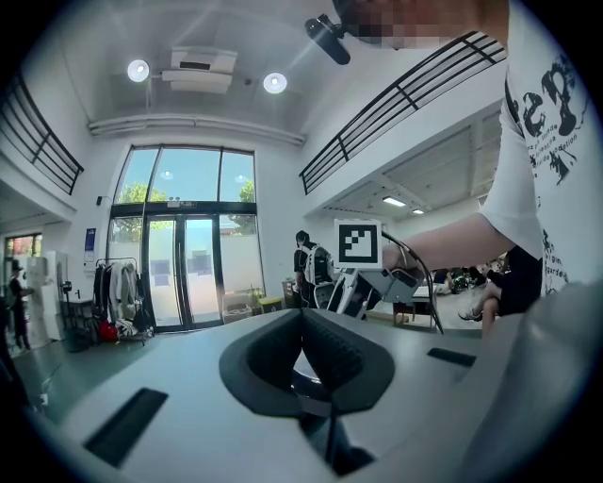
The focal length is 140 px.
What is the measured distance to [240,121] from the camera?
3263mm

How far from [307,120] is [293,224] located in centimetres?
356.1

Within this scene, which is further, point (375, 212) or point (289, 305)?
point (375, 212)

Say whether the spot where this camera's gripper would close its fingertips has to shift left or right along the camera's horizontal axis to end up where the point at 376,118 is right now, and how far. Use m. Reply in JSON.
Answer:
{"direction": "right", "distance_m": 1.550}

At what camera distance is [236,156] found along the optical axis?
3.992m

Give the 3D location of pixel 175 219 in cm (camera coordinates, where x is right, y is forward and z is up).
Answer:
(-311.9, 286.1, 53.7)

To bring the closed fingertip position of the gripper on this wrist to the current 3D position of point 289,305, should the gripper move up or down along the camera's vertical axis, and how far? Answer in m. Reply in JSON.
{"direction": "down", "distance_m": 1.336}

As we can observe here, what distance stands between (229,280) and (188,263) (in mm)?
1077

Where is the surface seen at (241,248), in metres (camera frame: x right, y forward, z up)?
(-1.554, 3.577, -0.204)

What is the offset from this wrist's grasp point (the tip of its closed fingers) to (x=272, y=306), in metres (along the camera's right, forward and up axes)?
(-0.610, 2.755, -1.348)

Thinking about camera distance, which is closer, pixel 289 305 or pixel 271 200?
pixel 289 305

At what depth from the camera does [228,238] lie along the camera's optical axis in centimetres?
346.2

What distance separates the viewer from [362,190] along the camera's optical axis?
349.7 cm

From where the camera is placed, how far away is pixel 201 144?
3363 mm

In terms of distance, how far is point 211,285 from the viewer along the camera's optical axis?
3.044m

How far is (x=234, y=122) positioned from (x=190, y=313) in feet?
17.108

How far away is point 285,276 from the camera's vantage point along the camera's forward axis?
3805 mm

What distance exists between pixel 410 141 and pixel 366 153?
0.889 meters

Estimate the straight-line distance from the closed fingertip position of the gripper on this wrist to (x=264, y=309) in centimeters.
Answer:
309.6

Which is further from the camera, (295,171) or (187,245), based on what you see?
(295,171)

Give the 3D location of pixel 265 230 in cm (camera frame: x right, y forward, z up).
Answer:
(-96.7, 378.9, 27.7)

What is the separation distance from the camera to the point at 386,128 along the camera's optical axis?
209.1 cm

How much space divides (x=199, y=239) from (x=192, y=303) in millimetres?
1568

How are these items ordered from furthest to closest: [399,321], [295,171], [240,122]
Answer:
[295,171] > [240,122] > [399,321]

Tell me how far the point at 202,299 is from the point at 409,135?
5316 millimetres

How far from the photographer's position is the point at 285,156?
4498mm

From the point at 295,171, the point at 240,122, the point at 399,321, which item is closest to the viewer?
the point at 399,321
